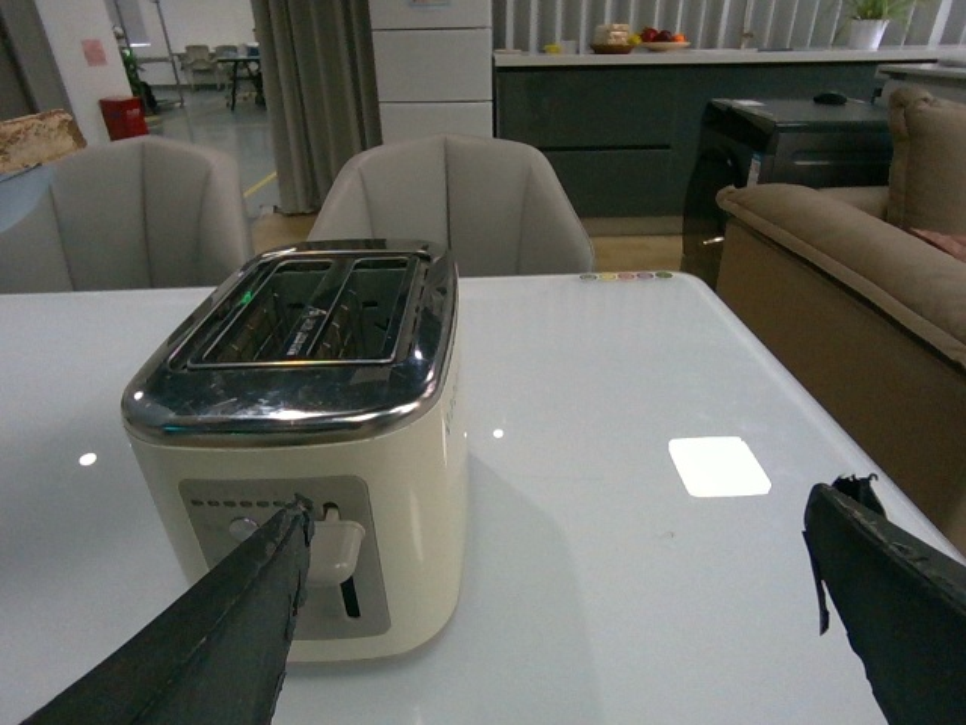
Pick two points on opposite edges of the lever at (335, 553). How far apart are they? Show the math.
True size ≈ 2.9 cm
Edges: (330, 587), (340, 521)
Size in the image = √((340 - 330)² + (587 - 521)²) = 67 px
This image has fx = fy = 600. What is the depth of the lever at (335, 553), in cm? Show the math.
Depth = focal length · true size / size in the image = 600 · 2.9 / 67 = 26.0 cm
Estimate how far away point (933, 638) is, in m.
0.074
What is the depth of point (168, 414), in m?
0.256
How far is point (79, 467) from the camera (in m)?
0.520
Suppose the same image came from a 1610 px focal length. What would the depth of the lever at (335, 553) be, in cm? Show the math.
Depth = focal length · true size / size in the image = 1610 · 2.9 / 67 = 69.7 cm
